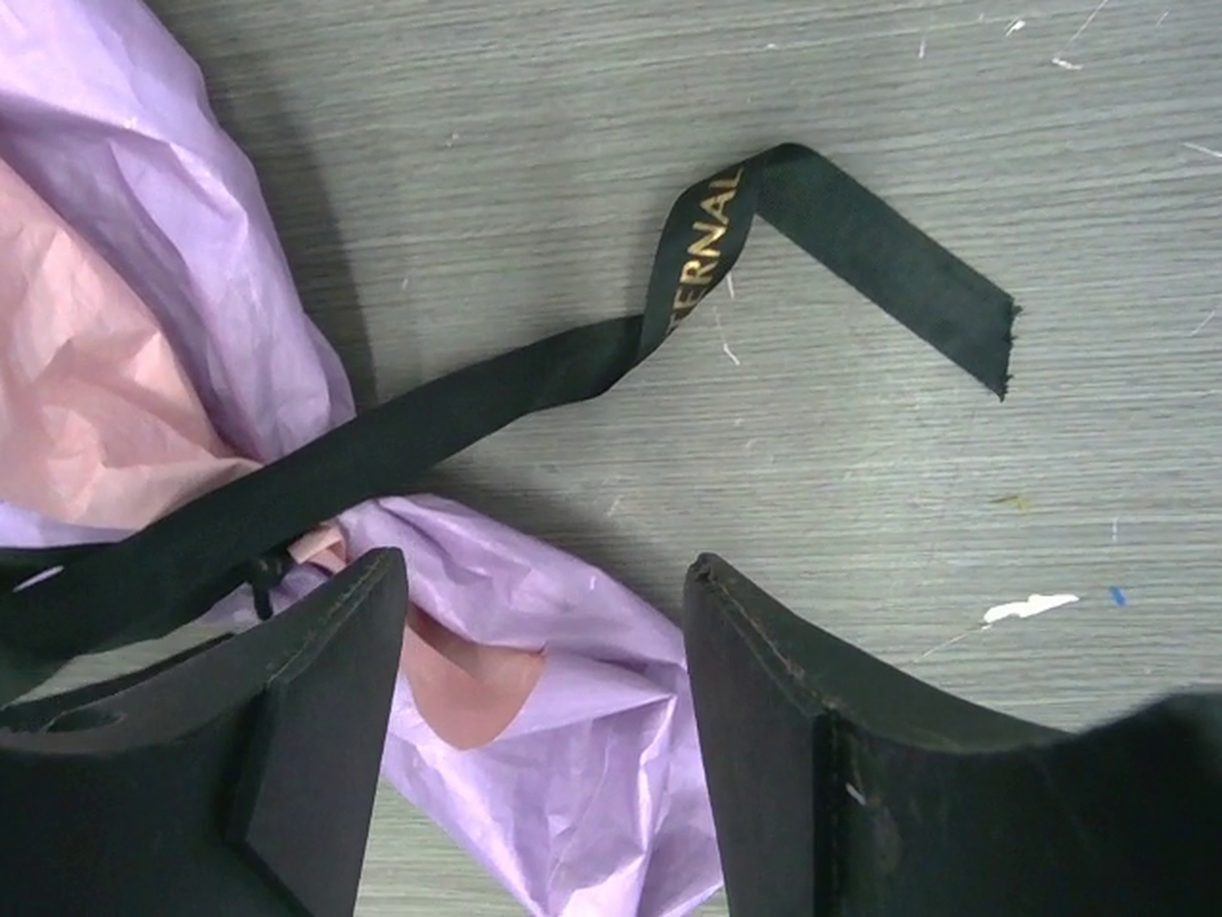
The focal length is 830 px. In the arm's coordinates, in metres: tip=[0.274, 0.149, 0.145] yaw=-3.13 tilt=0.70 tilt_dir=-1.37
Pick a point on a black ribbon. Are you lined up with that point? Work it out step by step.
Black ribbon: pixel (123, 591)
Going straight down, the gripper lands at: (607, 450)
Offset right in the image ≈ -0.123 m
Offset up in the image ≈ -0.029 m
Image right, in the arm's axes = (cos(yaw), sin(yaw)) = (cos(-3.13), sin(-3.13)) = (-1.000, -0.012)
Image up, in the arm's axes = (-sin(yaw), cos(yaw)) = (0.012, -1.000)
Move = offset right × image right + offset up × image up = -0.123 × (-1.000, -0.012) + (-0.029) × (0.012, -1.000) = (0.123, 0.030) m
Goal = tip + move = (0.274, 0.149) + (0.123, 0.030) = (0.397, 0.179) m
Distance to move = √(0.123² + 0.030²) = 0.127 m
Lined up (within 0.02 m)? 0.127 ≥ 0.02, so no
